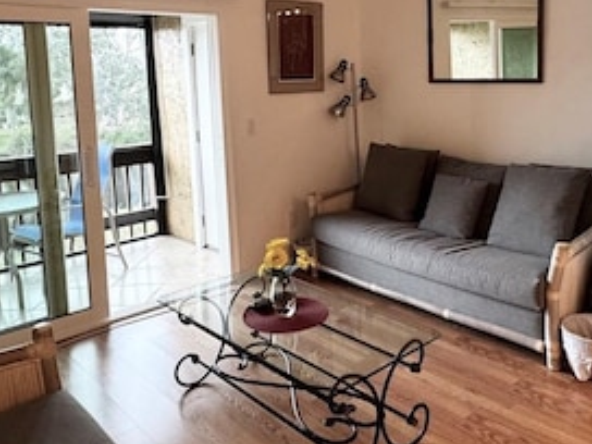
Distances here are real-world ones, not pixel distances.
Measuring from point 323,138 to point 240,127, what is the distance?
0.79 m

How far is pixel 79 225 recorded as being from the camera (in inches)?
140

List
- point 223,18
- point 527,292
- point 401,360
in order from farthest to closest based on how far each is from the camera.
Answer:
1. point 223,18
2. point 527,292
3. point 401,360

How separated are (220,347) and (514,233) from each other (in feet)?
5.73

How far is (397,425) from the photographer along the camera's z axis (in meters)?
2.51

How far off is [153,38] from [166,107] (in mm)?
691

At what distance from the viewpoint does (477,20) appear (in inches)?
145

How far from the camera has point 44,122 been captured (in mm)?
3293

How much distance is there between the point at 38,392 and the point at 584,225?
2.74 m

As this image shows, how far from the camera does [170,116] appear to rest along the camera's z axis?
5.45 meters

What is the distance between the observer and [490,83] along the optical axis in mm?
3745

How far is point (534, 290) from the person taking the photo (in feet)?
9.24

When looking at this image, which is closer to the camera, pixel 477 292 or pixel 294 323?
pixel 294 323

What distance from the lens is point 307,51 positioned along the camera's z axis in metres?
4.27

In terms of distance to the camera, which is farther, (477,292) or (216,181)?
(216,181)

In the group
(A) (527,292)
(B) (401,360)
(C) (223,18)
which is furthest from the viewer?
(C) (223,18)

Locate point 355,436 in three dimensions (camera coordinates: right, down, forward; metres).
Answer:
(0.25, 0.84, 2.46)

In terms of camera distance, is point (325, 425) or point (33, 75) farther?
point (33, 75)

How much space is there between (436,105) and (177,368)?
2528 millimetres

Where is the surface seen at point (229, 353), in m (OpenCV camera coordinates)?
(-0.32, 0.64, 3.08)

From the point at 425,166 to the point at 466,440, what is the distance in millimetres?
2051

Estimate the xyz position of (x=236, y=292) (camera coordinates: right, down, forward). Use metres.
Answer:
(-0.30, 0.34, 3.13)

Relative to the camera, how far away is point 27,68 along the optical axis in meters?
3.18
